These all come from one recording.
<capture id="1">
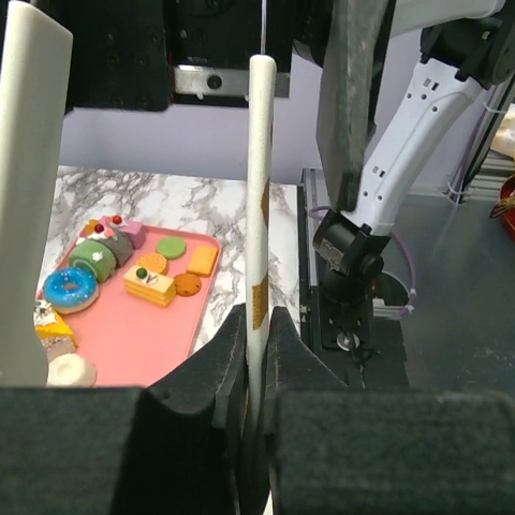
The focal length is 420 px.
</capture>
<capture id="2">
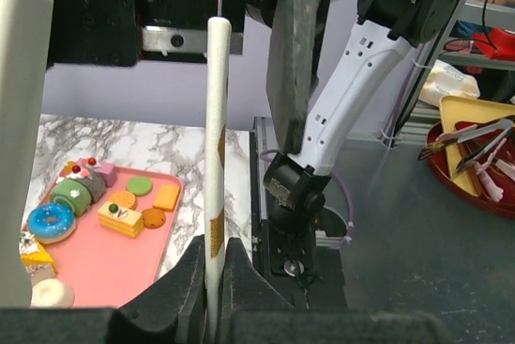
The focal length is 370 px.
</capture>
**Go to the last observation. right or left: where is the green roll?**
left

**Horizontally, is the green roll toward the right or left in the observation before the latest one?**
left

